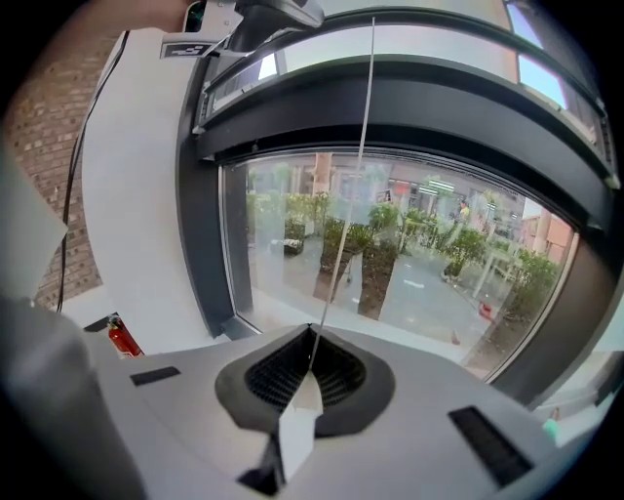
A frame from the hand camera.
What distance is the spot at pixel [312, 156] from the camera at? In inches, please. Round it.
11 inches from the camera.

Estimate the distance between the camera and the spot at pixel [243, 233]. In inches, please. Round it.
It's roughly 18 inches from the lens.

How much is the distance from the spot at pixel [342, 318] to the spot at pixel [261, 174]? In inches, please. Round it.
Looks like 17 inches.

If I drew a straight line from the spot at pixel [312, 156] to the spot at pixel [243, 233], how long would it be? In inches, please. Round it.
About 12 inches apart.

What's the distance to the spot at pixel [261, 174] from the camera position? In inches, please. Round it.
Roughly 14 inches from the viewpoint.

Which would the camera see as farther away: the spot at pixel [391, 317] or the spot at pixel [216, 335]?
That would be the spot at pixel [216, 335].

